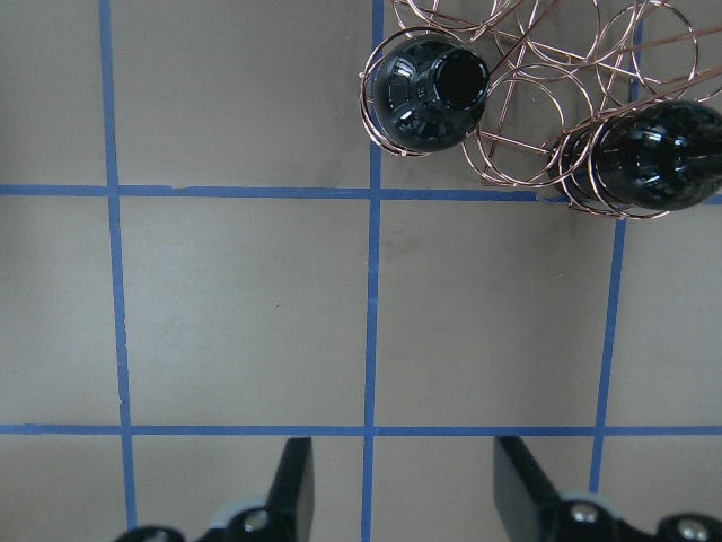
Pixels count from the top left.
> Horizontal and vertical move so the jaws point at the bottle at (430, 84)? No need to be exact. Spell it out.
Two centimetres right, thirteen centimetres up.
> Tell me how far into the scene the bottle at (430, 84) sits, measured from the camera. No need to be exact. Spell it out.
Twenty-four centimetres.
